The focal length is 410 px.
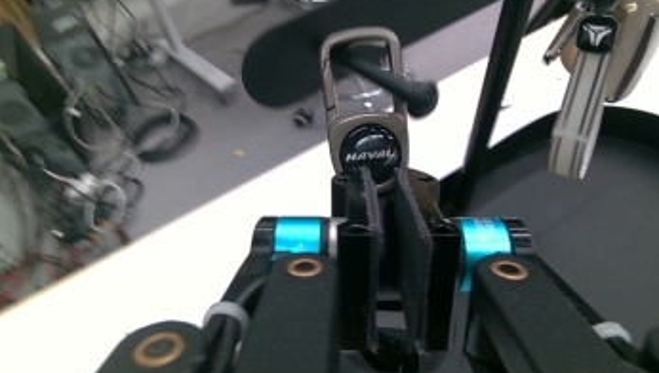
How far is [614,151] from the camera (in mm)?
303

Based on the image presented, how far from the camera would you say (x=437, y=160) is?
13.57 inches

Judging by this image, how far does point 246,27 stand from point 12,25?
0.821m

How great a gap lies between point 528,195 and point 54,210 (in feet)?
4.413

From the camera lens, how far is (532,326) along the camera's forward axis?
0.186 feet

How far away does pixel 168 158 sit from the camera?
133.4cm

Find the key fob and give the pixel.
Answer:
(368,115)

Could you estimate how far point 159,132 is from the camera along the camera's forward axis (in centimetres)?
142.0

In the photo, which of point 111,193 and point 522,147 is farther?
point 111,193

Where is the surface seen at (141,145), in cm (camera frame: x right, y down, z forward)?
(-62.3, -13.6, 138.8)

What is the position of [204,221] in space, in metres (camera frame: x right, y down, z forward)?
(-0.101, 0.029, 0.338)

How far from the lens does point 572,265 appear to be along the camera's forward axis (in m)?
0.253

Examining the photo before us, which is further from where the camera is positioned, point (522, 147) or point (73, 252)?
point (73, 252)

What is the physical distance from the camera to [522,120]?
0.343 metres

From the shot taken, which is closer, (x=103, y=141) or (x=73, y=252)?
(x=73, y=252)

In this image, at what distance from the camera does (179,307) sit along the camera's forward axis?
0.946 ft

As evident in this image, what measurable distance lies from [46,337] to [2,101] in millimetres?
1144

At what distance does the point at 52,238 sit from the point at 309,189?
1.162 metres
